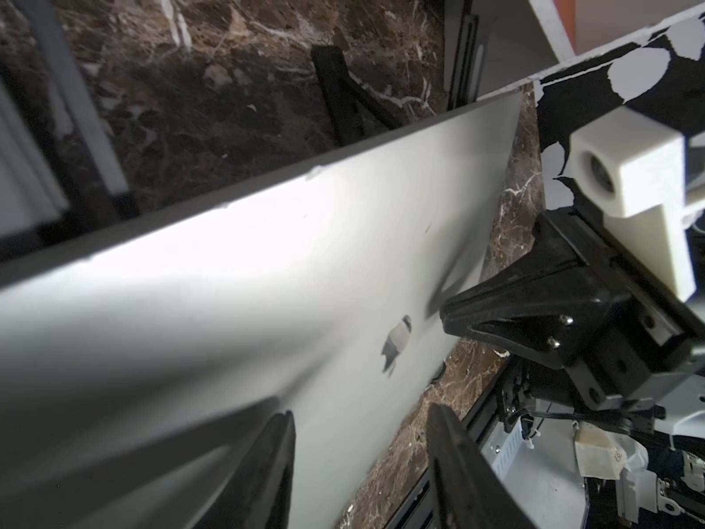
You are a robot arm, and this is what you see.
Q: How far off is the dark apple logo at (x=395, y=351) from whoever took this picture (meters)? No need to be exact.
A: 0.18m
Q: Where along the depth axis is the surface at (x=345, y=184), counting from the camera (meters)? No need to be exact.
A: 0.09m
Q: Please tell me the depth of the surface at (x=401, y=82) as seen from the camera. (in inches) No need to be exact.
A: 11in
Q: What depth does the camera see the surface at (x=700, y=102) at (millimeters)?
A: 98mm
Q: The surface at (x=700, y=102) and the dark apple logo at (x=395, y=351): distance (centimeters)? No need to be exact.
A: 16cm
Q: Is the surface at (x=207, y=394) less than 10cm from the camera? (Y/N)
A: Y
